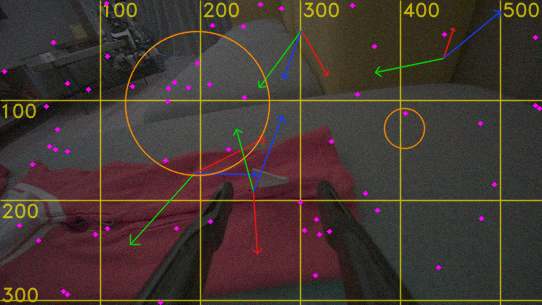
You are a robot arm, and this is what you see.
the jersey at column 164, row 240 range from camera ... 7.3 inches
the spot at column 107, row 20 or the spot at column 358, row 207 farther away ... The spot at column 107, row 20
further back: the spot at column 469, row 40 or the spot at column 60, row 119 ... The spot at column 60, row 119
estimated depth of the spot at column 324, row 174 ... 7.9 inches
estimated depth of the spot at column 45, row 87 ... 75.4 inches
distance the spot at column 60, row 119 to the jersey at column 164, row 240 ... 98.2 inches
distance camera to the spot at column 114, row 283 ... 6.3 inches
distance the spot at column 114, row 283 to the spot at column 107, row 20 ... 124.4 inches
